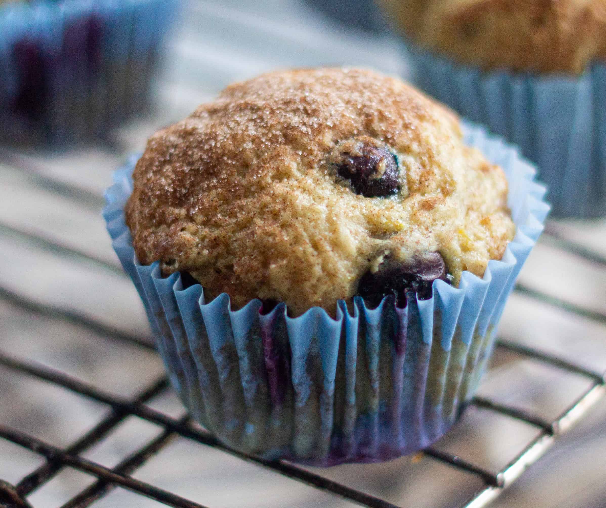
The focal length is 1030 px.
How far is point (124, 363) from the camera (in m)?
0.212
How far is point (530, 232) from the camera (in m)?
0.174
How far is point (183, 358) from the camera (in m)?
0.176
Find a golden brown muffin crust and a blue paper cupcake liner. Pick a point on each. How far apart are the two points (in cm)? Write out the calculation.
Golden brown muffin crust: at (295, 199), depth ≈ 16.1 cm
Blue paper cupcake liner: at (328, 356), depth ≈ 16.1 cm
Difference in the image plane ≈ 2.5 cm
Depth difference = 16.1 - 16.1 = 0.0 cm
Straight-line distance = √(difference in the image plane² + depth difference²) = √(2.5² + 0.0²) = 2.5 cm
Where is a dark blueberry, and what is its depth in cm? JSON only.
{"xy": [403, 279], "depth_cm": 16.0}
